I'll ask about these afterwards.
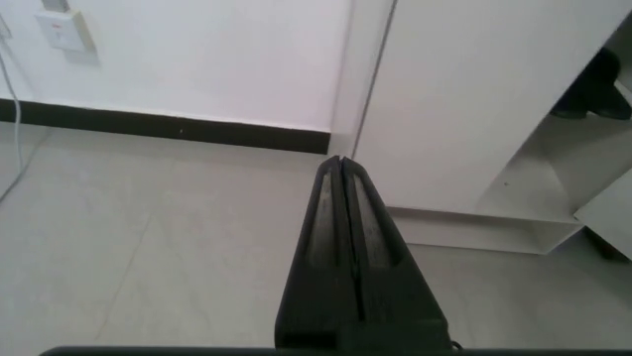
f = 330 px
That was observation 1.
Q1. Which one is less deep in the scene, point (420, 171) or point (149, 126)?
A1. point (420, 171)

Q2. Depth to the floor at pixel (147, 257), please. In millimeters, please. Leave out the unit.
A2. 651

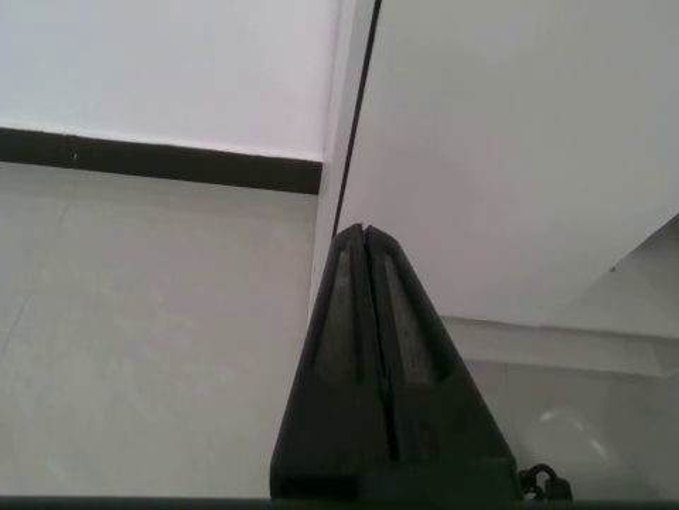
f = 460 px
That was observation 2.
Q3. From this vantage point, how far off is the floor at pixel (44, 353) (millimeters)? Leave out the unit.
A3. 586

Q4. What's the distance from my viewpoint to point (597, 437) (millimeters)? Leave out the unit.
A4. 640

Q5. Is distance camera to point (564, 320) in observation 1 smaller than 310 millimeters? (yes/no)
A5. No

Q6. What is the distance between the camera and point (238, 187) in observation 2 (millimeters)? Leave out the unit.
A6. 764

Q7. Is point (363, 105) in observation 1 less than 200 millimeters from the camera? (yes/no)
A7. No

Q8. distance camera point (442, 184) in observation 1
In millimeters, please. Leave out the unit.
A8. 597

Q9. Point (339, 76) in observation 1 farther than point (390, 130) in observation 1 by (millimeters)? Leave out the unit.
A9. 246

